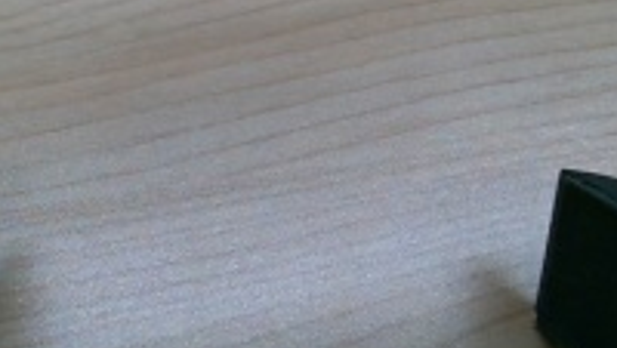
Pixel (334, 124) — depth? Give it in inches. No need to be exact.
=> 5 in.
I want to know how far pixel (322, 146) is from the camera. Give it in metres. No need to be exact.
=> 0.13 m.
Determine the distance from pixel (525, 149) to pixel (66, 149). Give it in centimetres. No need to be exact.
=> 9 cm.
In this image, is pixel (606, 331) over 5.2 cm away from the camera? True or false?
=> True.
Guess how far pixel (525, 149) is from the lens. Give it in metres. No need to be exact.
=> 0.13 m.
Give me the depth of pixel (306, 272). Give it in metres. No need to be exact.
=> 0.11 m.
